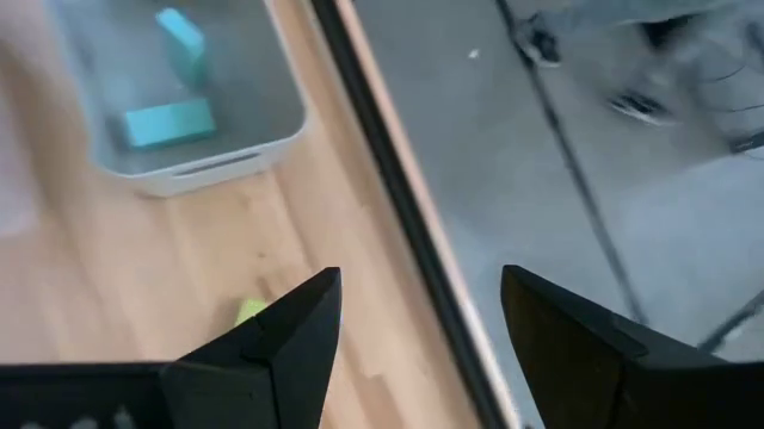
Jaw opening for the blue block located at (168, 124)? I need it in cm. 3.1 cm.
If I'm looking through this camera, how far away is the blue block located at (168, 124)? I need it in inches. 11.9 in.
